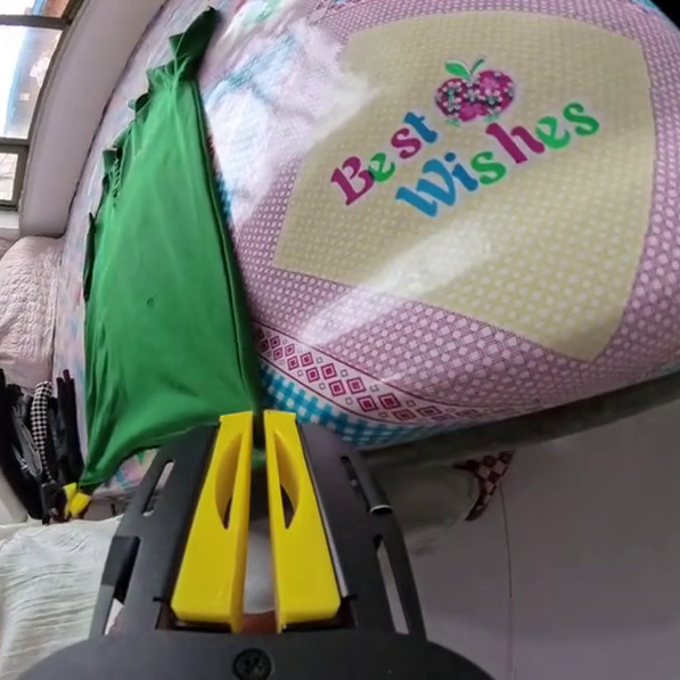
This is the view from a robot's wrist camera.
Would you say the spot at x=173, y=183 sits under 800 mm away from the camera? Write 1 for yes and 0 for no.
1
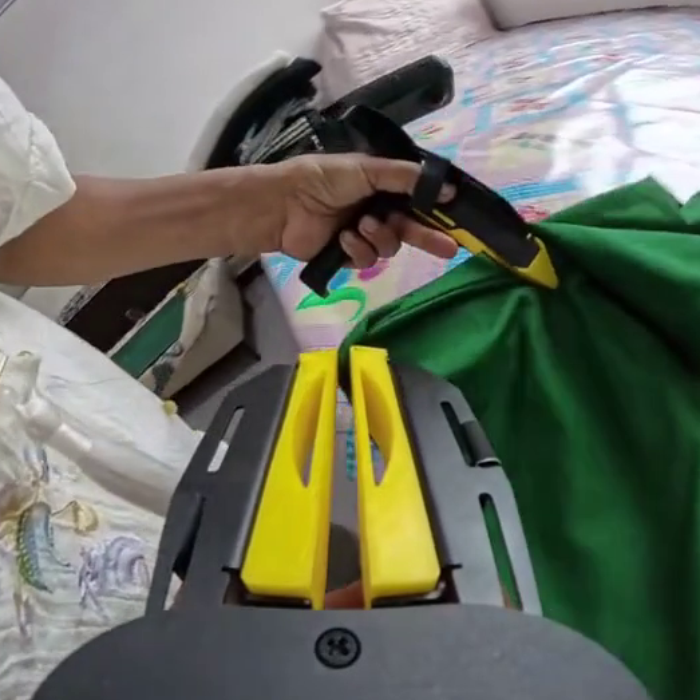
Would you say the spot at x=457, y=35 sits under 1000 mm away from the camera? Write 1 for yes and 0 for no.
0
